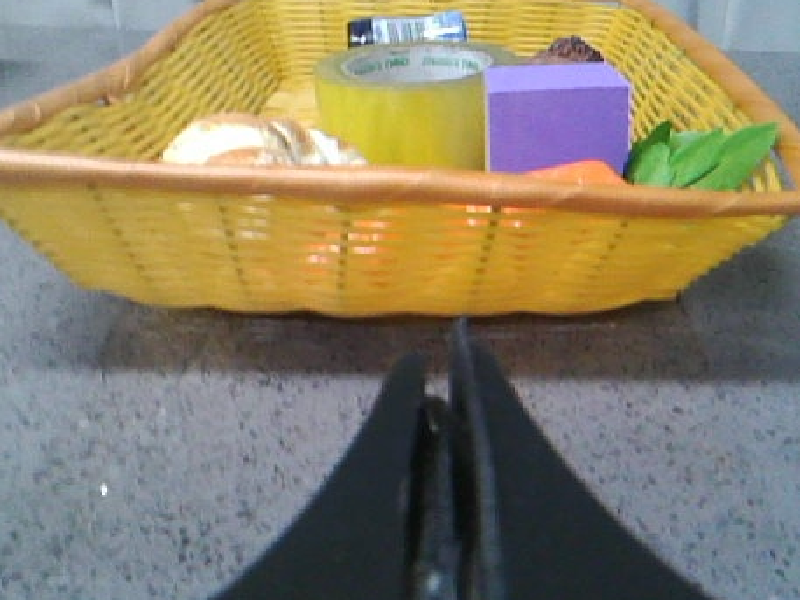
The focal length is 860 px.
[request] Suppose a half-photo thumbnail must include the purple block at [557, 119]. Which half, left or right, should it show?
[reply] right
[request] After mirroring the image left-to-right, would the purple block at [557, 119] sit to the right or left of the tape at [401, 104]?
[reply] left
